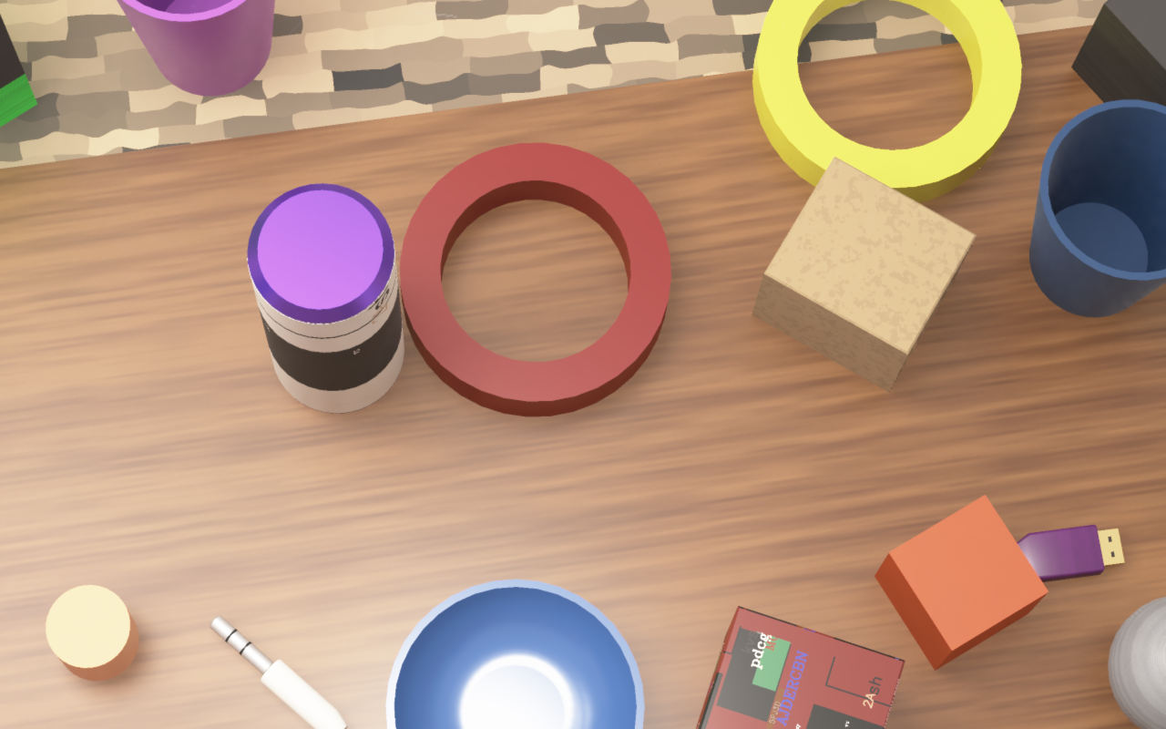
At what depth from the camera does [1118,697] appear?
1.123m

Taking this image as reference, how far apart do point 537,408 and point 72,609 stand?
0.198 m

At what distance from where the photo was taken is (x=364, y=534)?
3.811 ft

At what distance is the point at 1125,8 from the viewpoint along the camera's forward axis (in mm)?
1157

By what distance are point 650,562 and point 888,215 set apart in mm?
166

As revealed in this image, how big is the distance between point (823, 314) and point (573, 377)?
10.2 centimetres

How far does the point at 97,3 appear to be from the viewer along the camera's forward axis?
1220mm

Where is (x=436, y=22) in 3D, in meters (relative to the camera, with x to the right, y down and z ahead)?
(-0.061, -0.143, 1.222)

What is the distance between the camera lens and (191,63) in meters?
1.162

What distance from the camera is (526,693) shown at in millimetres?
1142

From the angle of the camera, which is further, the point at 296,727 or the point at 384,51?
the point at 384,51

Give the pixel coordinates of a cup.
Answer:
[1102,210]

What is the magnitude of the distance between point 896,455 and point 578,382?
13.3cm

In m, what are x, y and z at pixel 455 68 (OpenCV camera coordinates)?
(-0.053, -0.123, 1.217)

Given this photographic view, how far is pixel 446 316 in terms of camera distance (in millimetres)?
1162

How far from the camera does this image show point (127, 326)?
1182 mm
